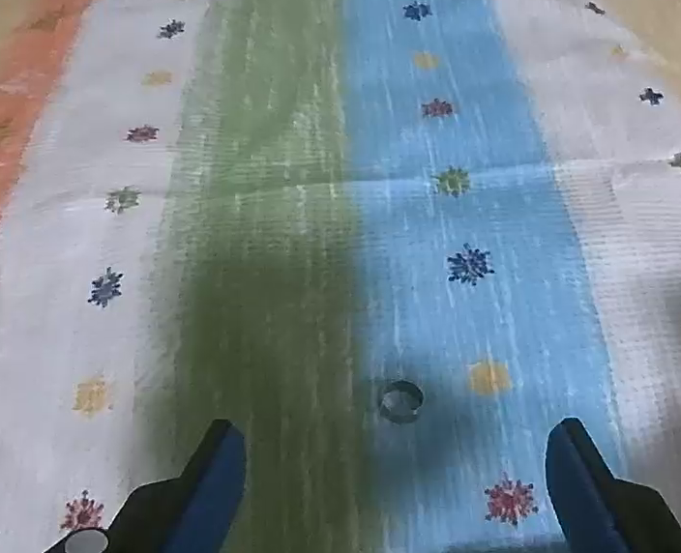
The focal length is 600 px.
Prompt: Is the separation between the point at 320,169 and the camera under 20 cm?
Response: No

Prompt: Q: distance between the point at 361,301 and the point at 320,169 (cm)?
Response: 9.0

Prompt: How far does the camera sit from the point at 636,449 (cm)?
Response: 23.4

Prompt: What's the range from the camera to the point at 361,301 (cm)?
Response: 28.7

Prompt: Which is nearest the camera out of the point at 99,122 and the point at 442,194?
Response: point at 442,194

